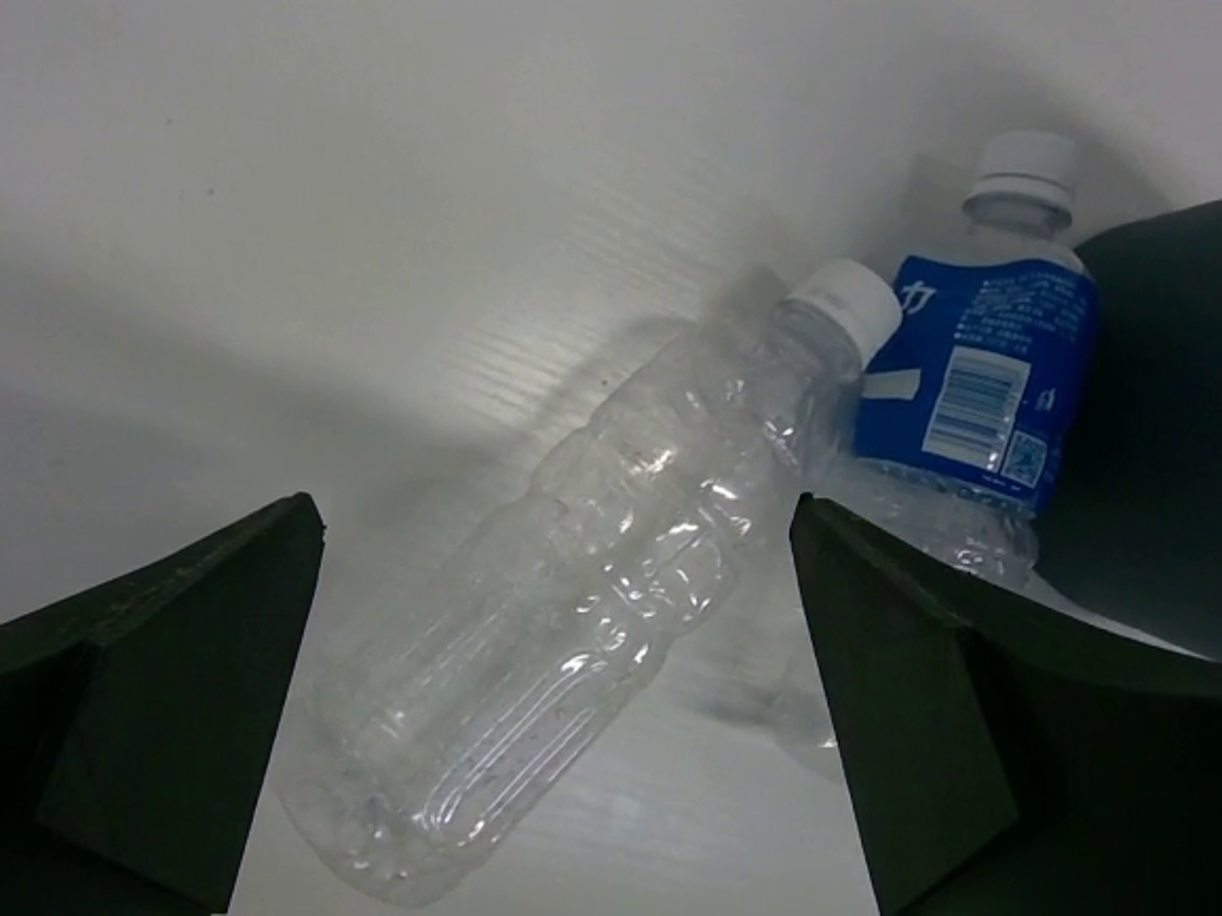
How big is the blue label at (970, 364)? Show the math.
True size ≈ 5.7 cm
Edges: (890, 340), (1080, 398)
Size in the image = √((1080 - 890)² + (398 - 340)²) = 199 px
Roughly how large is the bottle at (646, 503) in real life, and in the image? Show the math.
True size ≈ 23.6 cm
Edges: (320, 854), (865, 269)
Size in the image = √((865 - 320)² + (854 - 269)²) = 800 px
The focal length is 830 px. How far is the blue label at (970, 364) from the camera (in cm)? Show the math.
Distance = focal length · true size / size in the image = 830 · 5.7 / 199 = 23.8 cm
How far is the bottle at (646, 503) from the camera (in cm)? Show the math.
Distance = focal length · true size / size in the image = 830 · 23.6 / 800 = 24.5 cm
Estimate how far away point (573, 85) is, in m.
0.26
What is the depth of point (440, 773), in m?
0.25
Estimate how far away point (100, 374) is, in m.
0.22
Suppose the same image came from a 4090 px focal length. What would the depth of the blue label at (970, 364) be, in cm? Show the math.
Distance = focal length · true size / size in the image = 4090 · 5.7 / 199 = 117.2 cm
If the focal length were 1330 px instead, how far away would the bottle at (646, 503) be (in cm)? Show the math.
Distance = focal length · true size / size in the image = 1330 · 23.6 / 800 = 39.2 cm
